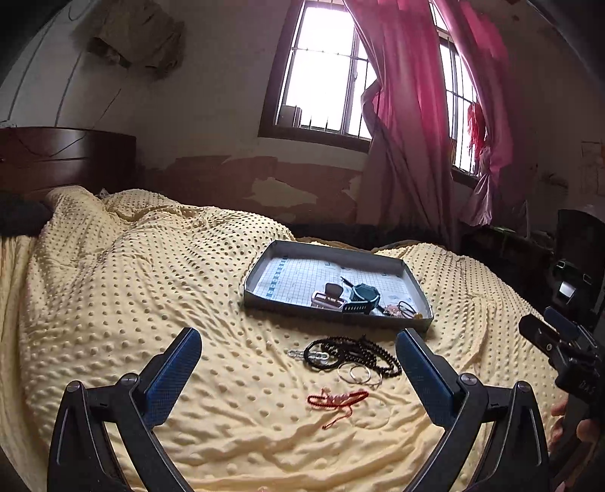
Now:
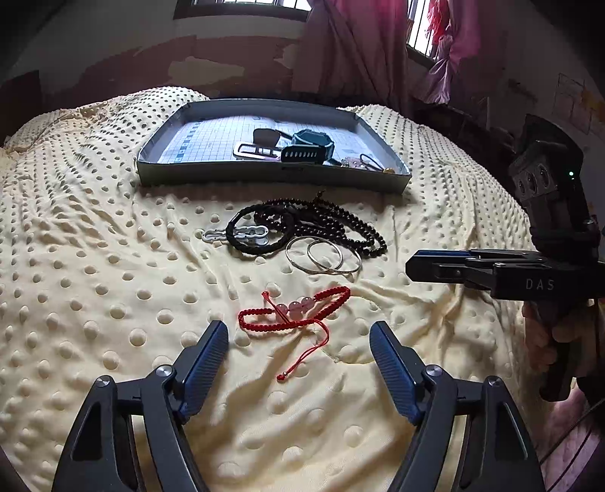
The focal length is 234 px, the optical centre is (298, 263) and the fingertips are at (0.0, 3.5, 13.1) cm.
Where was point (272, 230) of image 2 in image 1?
[331, 356]
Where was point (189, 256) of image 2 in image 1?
[280, 363]
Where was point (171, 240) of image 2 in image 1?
[269, 351]
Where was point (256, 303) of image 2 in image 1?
[317, 393]
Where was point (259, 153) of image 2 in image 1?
[328, 301]
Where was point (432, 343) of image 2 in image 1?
[413, 426]
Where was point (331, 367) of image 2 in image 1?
[349, 427]
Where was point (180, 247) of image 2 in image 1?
[275, 356]
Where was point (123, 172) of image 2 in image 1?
[232, 293]
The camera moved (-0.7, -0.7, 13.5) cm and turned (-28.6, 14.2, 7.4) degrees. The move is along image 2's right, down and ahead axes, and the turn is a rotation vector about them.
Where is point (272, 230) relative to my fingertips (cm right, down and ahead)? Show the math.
Match in image 1: (331, 356)
Lens distortion: small
With the camera's turn undone = (331, 356) rotated by (28.6, -14.2, -7.4) degrees = (275, 233)
Parallax in x = 275 − 272 = 3 px, too small to triangulate
Estimated depth ≈ 20.1 cm
Right of the camera = (x − centre x) × depth / focal length = (272 − 298) × 20.1 / 234 = -2.2 cm
Down from the camera = (y − centre y) × depth / focal length = (230 − 263) × 20.1 / 234 = -2.8 cm
Offset = (right, down, depth) − fingertips = (-2.2, -2.8, 20.1) − (0.0, 3.5, 13.1) = (-2.2, -6.3, 7.0) cm
Would closing now pinch that exact spot? no
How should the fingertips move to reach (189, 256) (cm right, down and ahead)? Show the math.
Match in image 1: (280, 363)
Lens distortion: too large to triangulate
Estimated depth ≈ 16.2 cm
Right of the camera ≈ -8.2 cm
Down from the camera ≈ -0.6 cm
Offset = (right, down, depth) − fingertips = (-8.2, -0.6, 16.2) − (0.0, 3.5, 13.1) = (-8.2, -4.1, 3.1) cm
Would closing now pinch that exact spot? no
